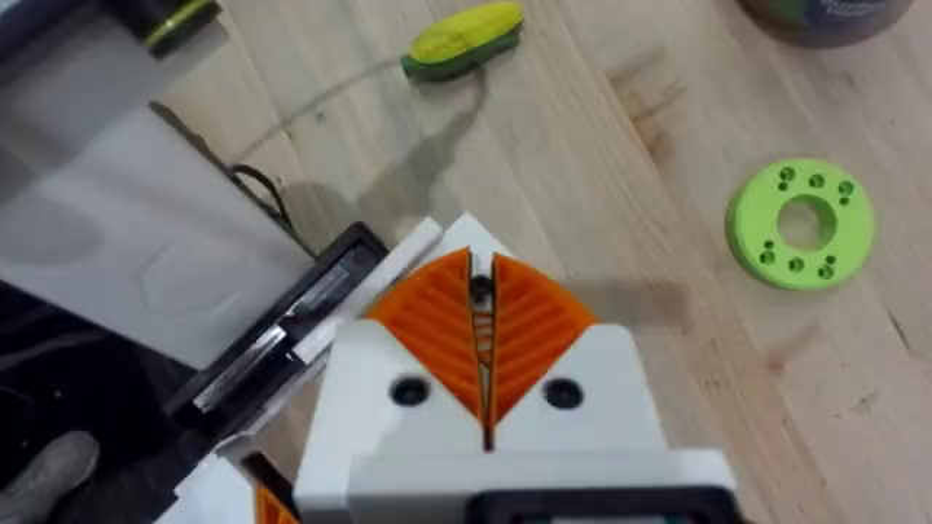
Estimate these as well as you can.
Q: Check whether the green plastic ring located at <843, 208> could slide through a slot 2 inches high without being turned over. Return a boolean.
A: True
